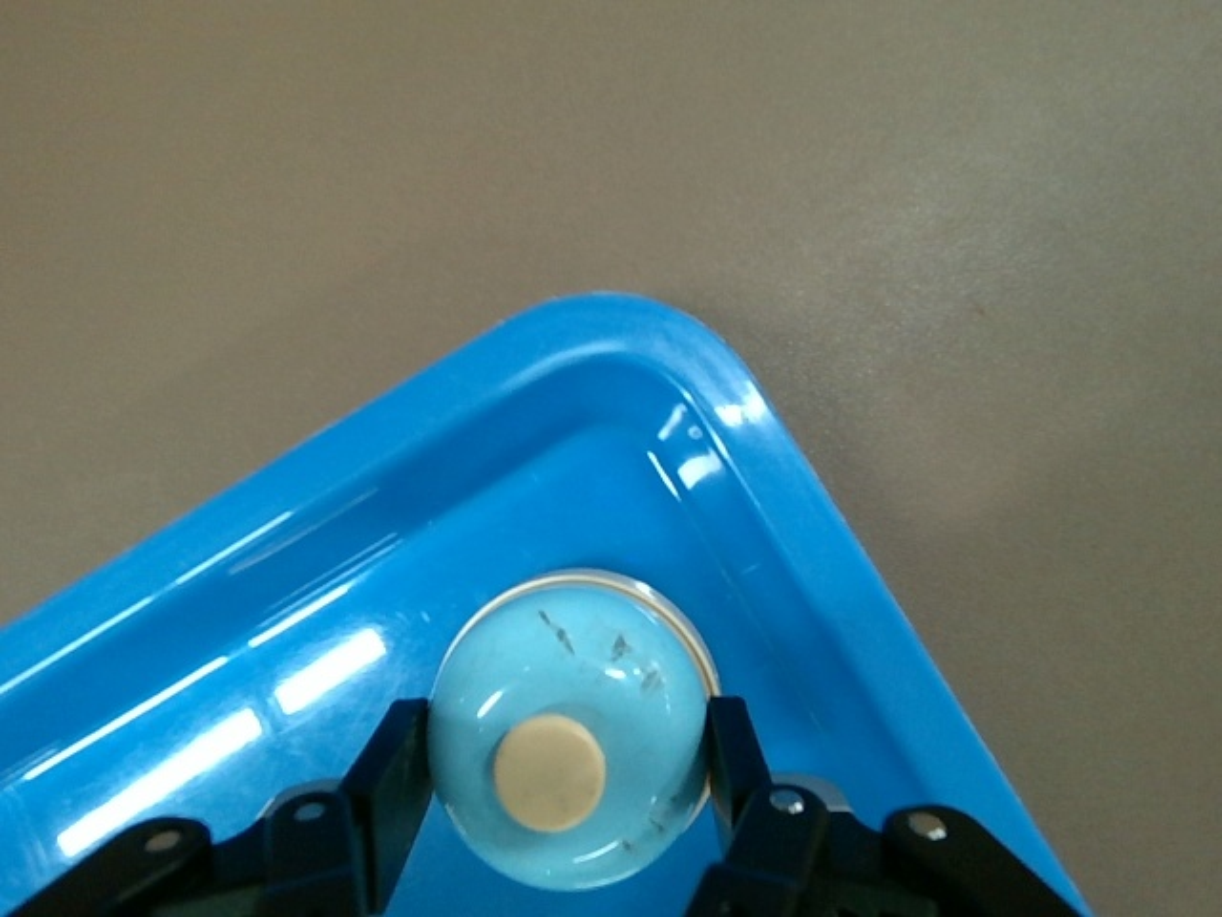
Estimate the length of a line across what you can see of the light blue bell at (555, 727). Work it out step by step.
Physical size ≈ 5.4 cm
Endpoints: (430, 714), (701, 743)
Apparent size = √((701 − 430)² + (743 − 714)²) = 273 px
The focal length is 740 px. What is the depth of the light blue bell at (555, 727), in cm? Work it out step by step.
Distance from the camera = focal length × physical size / apparent size = 740 × 5.4 / 273 = 14.6 cm
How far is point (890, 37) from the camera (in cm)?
18.8
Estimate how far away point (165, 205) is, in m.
0.20
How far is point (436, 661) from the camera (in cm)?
18.1
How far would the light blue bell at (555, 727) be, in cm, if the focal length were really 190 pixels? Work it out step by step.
Distance from the camera = focal length × physical size / apparent size = 190 × 5.4 / 273 = 3.8 cm
